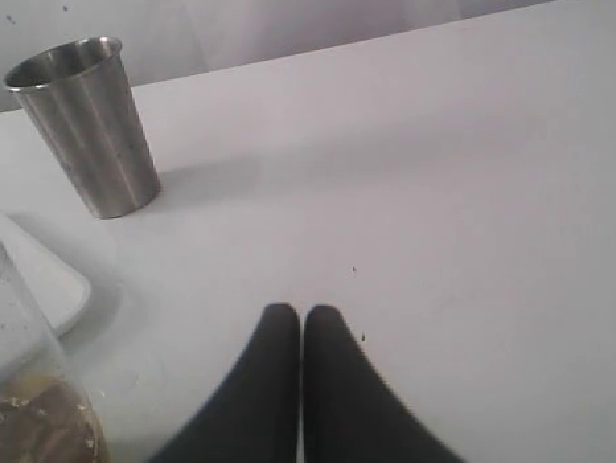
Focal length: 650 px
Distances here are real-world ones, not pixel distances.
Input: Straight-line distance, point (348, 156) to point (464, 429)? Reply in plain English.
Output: Best guess: 28.0cm.
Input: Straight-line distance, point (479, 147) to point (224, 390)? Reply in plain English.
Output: Best guess: 44.9cm.
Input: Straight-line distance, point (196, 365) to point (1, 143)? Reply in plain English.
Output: Best guess: 50.6cm.
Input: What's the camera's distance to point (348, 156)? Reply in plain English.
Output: It's 53.7cm away.
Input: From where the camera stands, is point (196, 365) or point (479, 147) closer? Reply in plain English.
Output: Going with point (196, 365).
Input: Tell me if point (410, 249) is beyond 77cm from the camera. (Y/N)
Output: N
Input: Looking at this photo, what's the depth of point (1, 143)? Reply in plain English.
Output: Roughly 74.9cm from the viewpoint.
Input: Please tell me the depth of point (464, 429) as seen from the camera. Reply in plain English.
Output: Roughly 30.4cm.
